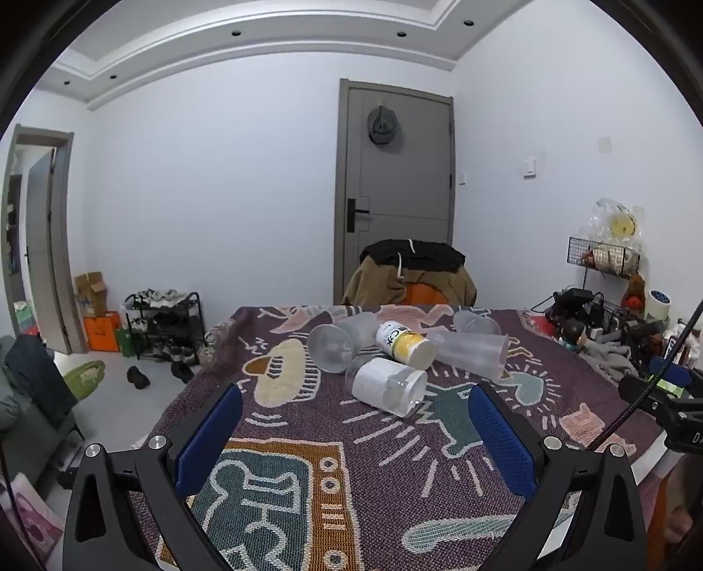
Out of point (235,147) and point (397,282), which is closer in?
point (397,282)
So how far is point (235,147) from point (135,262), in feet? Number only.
3.9
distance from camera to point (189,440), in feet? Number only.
0.2
